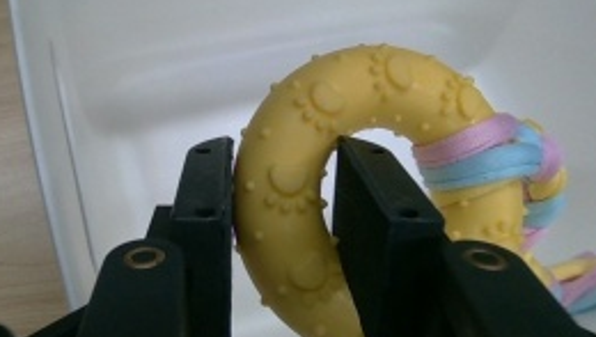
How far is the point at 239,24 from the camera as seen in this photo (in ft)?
0.877

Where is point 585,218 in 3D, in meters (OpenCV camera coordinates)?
(0.150, 0.026, 0.282)

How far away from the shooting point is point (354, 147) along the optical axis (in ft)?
0.329

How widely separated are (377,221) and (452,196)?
3.5 cm

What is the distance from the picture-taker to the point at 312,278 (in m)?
0.095

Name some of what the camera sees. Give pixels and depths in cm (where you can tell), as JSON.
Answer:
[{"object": "yellow ring", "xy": [301, 221]}, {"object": "white bin", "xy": [129, 14], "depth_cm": 22.3}]

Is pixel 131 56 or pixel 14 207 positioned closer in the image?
pixel 14 207

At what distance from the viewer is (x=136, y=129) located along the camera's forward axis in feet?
0.833

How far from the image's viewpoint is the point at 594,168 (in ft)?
0.915

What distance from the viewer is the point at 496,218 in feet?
0.344

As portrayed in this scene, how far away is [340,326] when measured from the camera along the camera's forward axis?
0.096m

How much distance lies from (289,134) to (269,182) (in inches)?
0.40

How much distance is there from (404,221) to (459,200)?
37 millimetres

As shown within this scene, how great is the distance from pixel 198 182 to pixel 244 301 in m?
0.172

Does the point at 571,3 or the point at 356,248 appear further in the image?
the point at 571,3

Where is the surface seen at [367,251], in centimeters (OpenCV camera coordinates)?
(1.1, 1.4, 8.6)

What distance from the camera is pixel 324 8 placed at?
0.284m

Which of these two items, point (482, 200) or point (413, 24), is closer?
point (482, 200)
